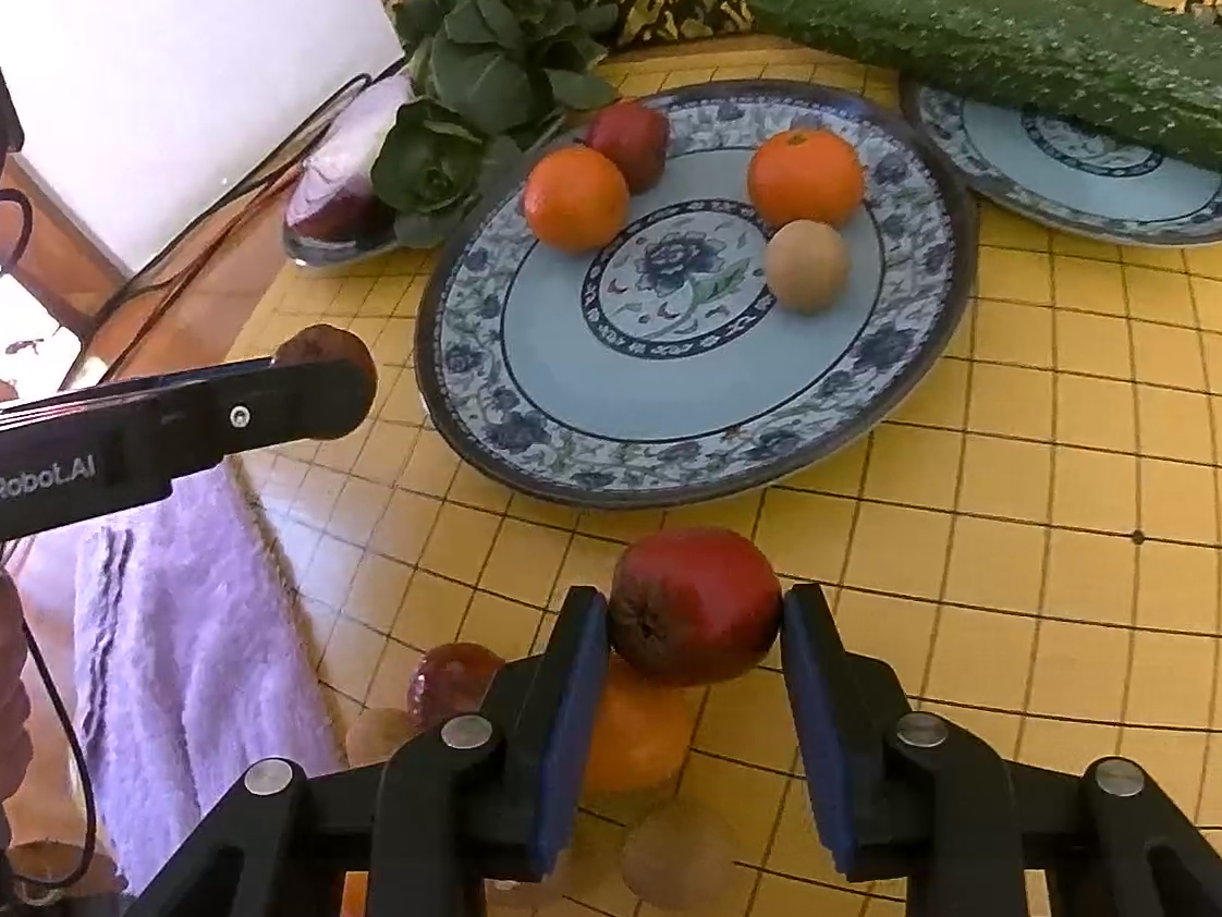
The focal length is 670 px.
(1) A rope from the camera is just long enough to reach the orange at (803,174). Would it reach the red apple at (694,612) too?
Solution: yes
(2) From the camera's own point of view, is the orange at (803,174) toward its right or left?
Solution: right
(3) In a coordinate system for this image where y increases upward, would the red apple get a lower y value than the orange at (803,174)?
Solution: yes
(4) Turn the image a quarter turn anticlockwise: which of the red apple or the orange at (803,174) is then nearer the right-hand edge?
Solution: the red apple
